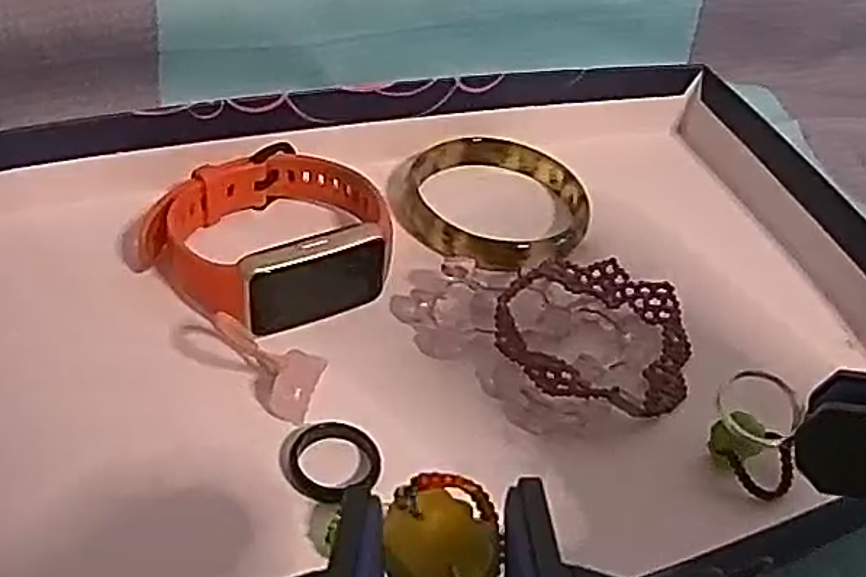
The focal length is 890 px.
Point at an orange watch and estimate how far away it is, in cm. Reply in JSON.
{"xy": [303, 280], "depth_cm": 23.7}
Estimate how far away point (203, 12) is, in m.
0.322
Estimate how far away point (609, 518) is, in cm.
21.5
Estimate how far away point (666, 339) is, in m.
0.254
